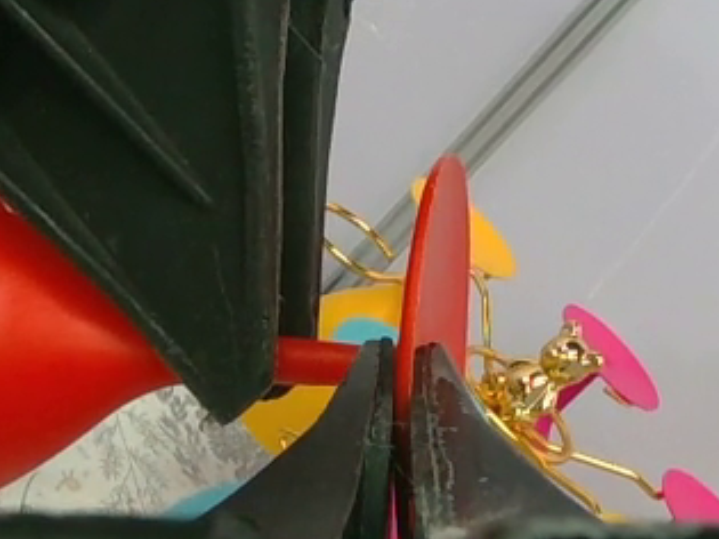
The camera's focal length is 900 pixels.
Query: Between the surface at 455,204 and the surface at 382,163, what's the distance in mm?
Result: 800 mm
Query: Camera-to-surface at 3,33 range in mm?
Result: 149 mm
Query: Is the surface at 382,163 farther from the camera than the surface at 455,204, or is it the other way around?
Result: The surface at 382,163
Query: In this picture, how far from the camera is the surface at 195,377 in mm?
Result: 151 mm
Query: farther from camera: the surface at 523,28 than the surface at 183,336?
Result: Yep
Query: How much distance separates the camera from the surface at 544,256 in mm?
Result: 877 mm
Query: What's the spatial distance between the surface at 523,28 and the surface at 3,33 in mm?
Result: 805 mm
